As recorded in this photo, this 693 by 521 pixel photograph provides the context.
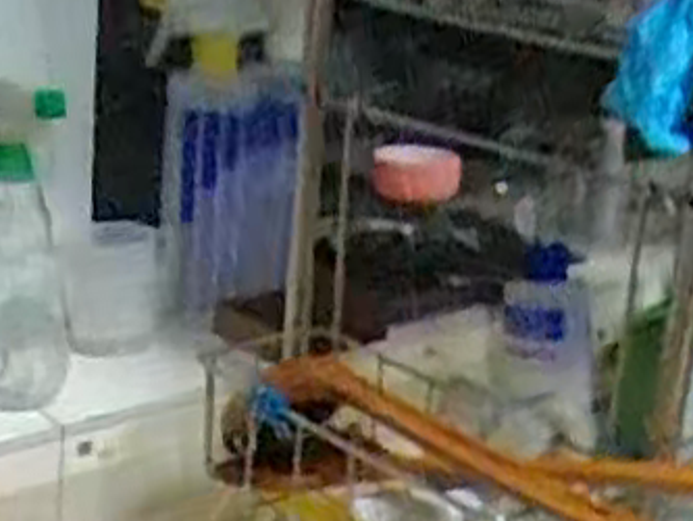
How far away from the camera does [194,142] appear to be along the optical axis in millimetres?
925

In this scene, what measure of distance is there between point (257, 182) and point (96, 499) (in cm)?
24.8

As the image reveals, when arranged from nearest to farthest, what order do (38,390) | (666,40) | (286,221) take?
(666,40)
(38,390)
(286,221)

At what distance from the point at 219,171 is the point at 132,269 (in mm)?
92

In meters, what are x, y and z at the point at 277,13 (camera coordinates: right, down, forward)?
(-0.045, -0.161, 0.903)

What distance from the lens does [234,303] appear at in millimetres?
984

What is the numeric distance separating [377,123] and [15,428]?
1.024ft

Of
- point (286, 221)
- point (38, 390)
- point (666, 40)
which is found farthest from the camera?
point (286, 221)

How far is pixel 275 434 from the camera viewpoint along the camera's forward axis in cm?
74.2

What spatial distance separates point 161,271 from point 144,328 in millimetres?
40

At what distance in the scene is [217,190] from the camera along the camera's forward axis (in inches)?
37.45

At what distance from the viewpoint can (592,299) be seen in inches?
42.42

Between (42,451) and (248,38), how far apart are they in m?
0.313

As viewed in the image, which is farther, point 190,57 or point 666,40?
point 190,57

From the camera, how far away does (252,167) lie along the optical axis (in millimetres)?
957

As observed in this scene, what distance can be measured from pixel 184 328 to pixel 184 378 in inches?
2.40

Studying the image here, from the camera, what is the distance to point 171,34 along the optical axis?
92.8 centimetres

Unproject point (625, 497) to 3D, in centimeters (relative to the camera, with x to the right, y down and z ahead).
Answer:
(12.1, 10.4, 62.8)

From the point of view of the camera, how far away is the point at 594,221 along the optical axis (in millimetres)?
1253

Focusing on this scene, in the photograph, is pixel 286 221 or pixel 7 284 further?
pixel 286 221

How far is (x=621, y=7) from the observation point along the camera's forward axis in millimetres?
714

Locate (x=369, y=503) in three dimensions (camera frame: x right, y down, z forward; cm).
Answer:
(1.2, 12.7, 73.4)
